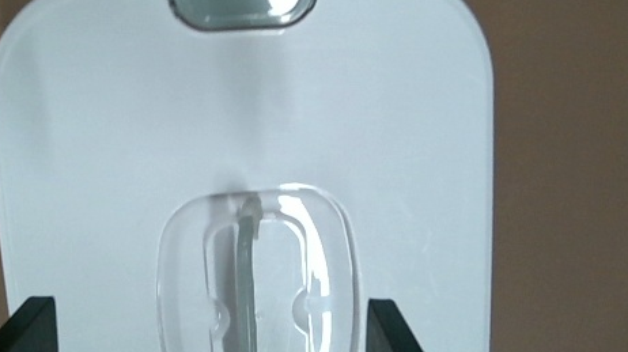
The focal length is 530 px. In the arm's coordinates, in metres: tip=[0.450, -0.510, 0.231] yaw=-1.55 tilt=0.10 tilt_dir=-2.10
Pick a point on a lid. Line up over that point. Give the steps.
Lid: at (218, 177)
Spot straight below the gripper: (207, 236)
Offset right in the image: about 0.006 m
Offset up in the image: about 0.029 m
Image right, in the arm's axes = (cos(yaw), sin(yaw)) = (cos(-1.55), sin(-1.55)) = (0.021, -1.000)
Image up, in the arm's axes = (-sin(yaw), cos(yaw)) = (1.000, 0.021)
Move = offset right * image right + offset up * image up = 0.006 * (0.021, -1.000) + 0.029 * (1.000, 0.021) = (0.029, -0.005) m
Target = tip + move = (0.450, -0.510) + (0.029, -0.005) = (0.479, -0.515) m
Distance to move = sqrt(0.029^2 + (-0.005)^2) = 0.029 m
Lined up already (within 0.02 m)? 0.029 >= 0.02, so no
